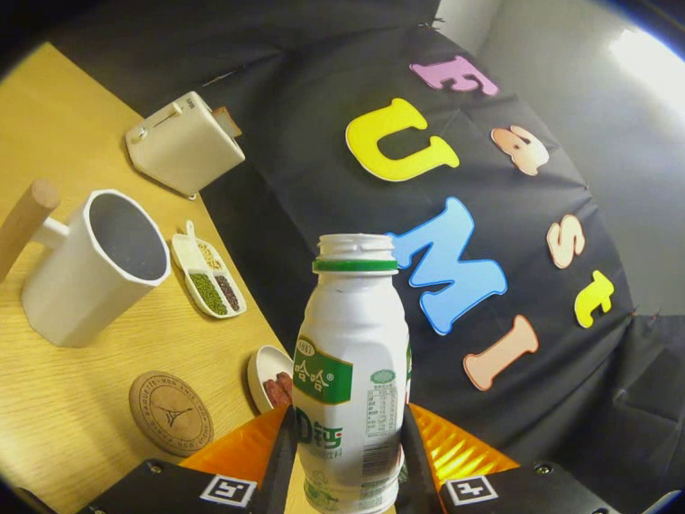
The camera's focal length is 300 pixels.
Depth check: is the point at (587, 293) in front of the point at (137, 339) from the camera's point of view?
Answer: No
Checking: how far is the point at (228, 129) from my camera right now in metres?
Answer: 0.556 meters
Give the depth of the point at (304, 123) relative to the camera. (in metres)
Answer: 0.896 meters
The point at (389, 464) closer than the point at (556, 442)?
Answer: Yes
